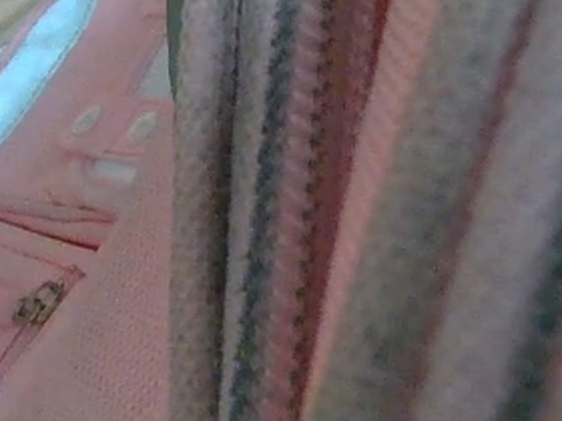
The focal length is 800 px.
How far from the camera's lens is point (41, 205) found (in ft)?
0.893

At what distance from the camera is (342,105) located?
6.7 centimetres

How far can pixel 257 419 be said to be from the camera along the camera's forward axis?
67 mm

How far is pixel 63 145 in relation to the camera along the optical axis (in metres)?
0.284

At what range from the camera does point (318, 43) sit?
67mm
